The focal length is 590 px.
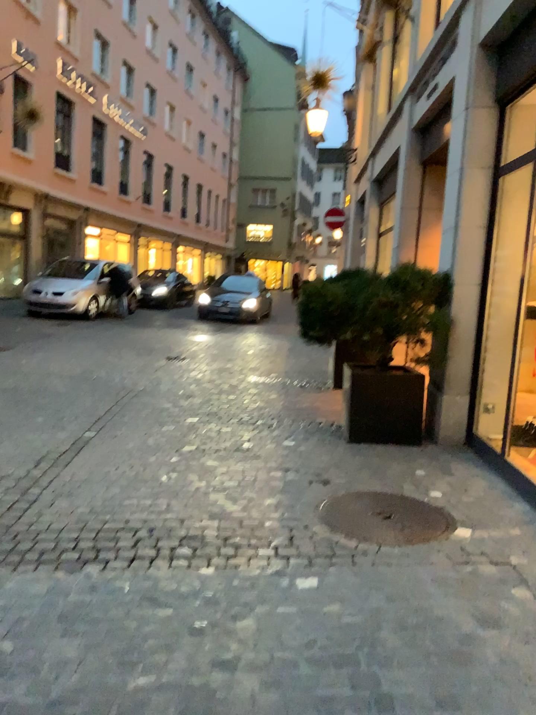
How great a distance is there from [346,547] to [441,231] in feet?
9.24

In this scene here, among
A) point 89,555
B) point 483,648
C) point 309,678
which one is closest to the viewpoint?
point 309,678

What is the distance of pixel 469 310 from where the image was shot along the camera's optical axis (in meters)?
4.68

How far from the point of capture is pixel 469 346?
15.4ft

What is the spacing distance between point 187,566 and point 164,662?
2.28 ft

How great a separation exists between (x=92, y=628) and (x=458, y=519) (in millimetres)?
2086

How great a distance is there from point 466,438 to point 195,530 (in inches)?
104

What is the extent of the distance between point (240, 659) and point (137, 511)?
1446 mm

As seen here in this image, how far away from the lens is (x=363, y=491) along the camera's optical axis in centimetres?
377

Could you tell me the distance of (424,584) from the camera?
2.62 m

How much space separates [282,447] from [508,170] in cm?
273

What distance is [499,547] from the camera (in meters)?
3.01

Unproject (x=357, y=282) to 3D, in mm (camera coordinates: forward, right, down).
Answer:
(4789, 731, -546)

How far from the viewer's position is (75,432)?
191 inches

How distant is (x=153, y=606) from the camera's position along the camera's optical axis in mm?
2350

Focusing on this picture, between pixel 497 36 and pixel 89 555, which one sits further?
pixel 497 36

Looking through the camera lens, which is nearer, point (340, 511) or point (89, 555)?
point (89, 555)

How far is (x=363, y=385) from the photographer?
479cm

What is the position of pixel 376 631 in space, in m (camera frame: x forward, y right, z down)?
(2.24, 0.42, 1.06)

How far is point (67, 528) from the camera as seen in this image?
10.1ft

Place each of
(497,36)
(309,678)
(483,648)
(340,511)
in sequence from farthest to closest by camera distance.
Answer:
(497,36)
(340,511)
(483,648)
(309,678)

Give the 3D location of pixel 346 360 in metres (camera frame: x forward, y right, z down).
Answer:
(4.83, 0.65, 0.09)
